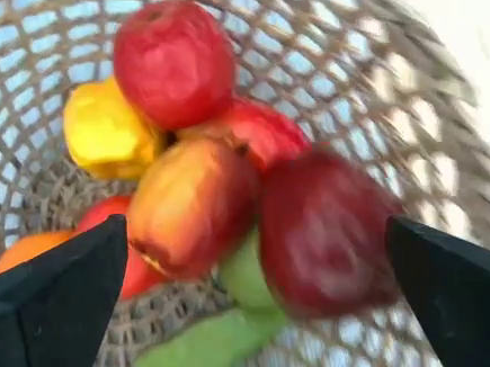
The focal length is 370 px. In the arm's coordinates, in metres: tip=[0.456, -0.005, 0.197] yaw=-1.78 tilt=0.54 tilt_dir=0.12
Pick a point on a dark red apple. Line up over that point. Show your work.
Dark red apple: pixel (322, 232)
Going straight down, the gripper lands at: (274, 227)
Gap right in the picture ≈ 0.019 m
Gap up in the picture ≈ -0.002 m
Picture right, in the arm's axes = (cos(yaw), sin(yaw)) = (cos(-1.78), sin(-1.78)) = (-0.208, -0.978)
Picture up, in the arm's axes = (-sin(yaw), cos(yaw)) = (0.978, -0.208)
Move = gap right · picture right + gap up · picture up = 0.019 · (-0.208, -0.978) + (-0.002) · (0.978, -0.208) = (-0.006, -0.018) m
New position = tip + move = (0.456, -0.005) + (-0.006, -0.018) = (0.450, -0.023) m
Length of the move = √((-0.006)² + (-0.018)²) = 0.019 m
Lined up before the move (within 0.02 m)? 0.019 < 0.02, so yes
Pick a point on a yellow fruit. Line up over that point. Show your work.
Yellow fruit: pixel (101, 131)
Going straight down, the gripper lands at: (274, 227)
Gap right in the picture ≈ -0.123 m
Gap up in the picture ≈ 0.064 m
Picture right, in the arm's axes = (cos(yaw), sin(yaw)) = (cos(-1.78), sin(-1.78)) = (-0.208, -0.978)
Picture up, in the arm's axes = (-sin(yaw), cos(yaw)) = (0.978, -0.208)
Move = gap right · picture right + gap up · picture up = -0.123 · (-0.208, -0.978) + 0.064 · (0.978, -0.208) = (0.088, 0.107) m
New position = tip + move = (0.456, -0.005) + (0.088, 0.107) = (0.544, 0.102) m
Length of the move = √(0.088² + 0.107²) = 0.139 m
Lined up before the move (within 0.02 m)? 0.139 ≥ 0.02, so no
